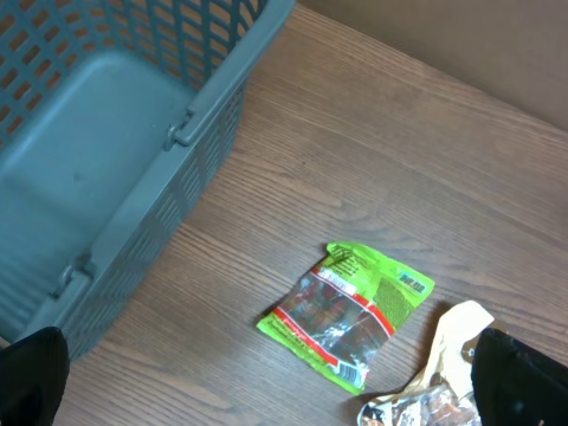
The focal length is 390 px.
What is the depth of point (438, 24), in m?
0.52
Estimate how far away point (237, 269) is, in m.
0.49
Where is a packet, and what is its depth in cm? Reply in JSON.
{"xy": [353, 299], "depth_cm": 44.3}
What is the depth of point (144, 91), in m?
0.52
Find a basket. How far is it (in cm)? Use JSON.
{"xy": [64, 108], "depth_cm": 50.8}
